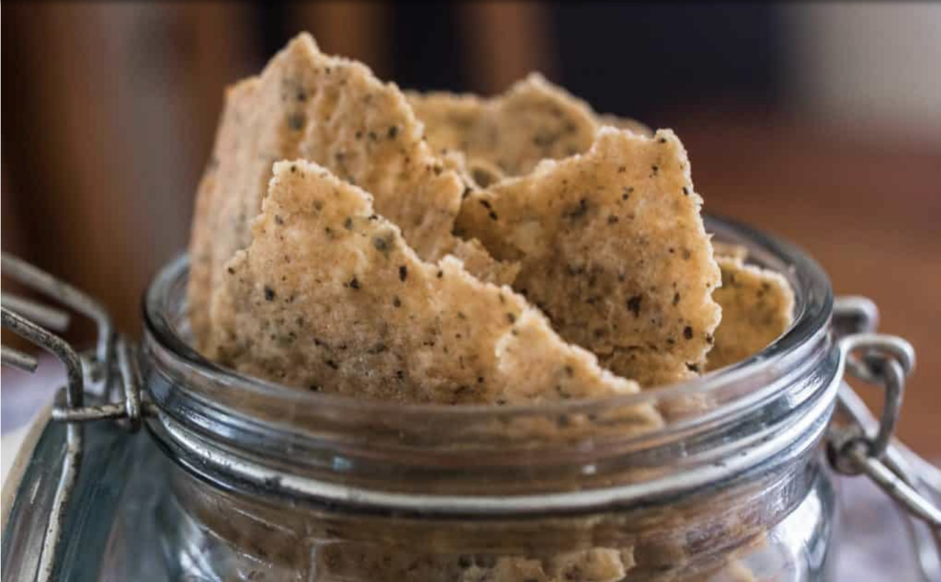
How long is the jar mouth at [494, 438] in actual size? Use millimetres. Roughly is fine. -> 91
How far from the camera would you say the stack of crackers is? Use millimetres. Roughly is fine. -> 248
